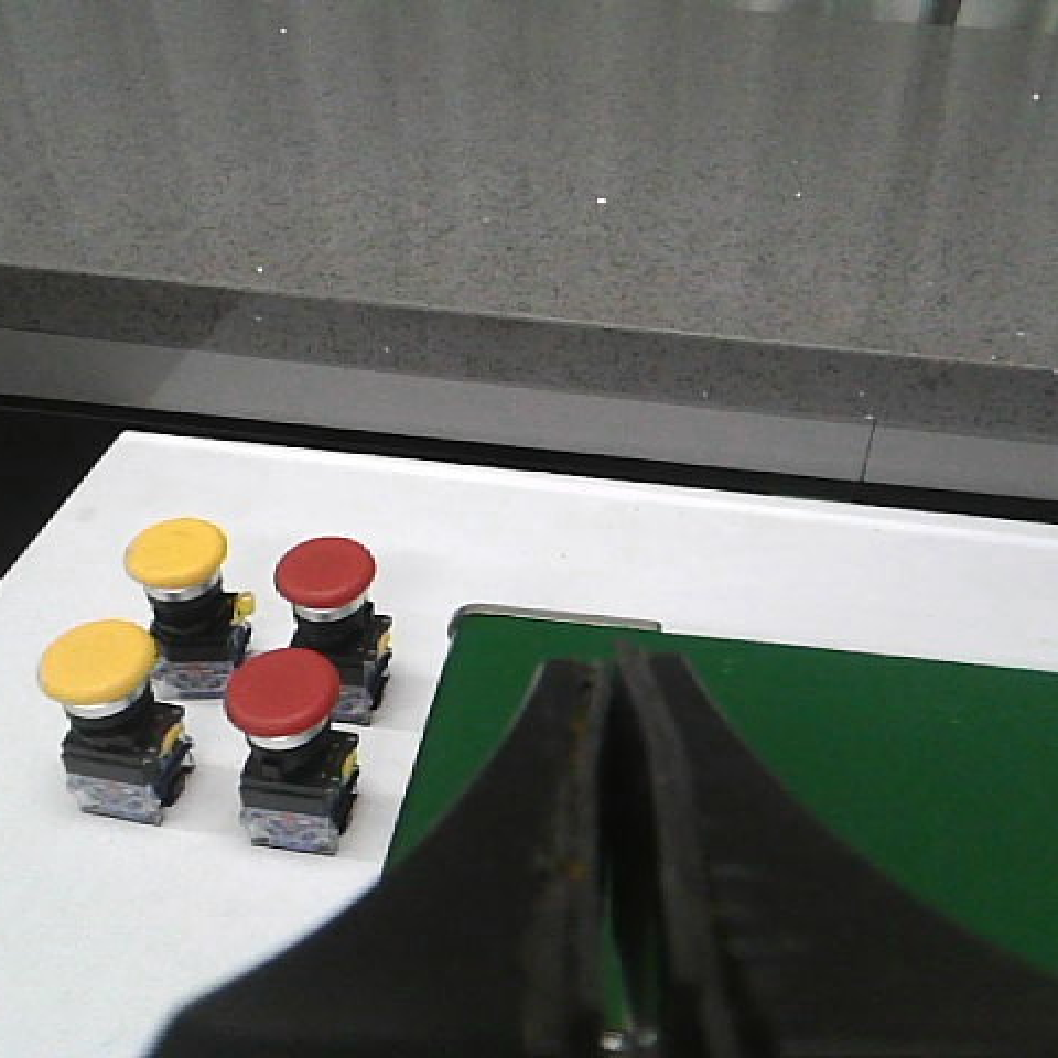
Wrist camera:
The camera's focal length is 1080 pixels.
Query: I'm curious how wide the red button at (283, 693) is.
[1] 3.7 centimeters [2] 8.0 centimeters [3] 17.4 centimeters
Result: [1]
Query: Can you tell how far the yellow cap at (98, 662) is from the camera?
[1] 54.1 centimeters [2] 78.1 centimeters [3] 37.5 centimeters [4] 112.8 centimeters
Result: [3]
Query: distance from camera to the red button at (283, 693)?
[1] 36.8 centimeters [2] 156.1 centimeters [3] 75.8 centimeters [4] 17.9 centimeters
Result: [1]
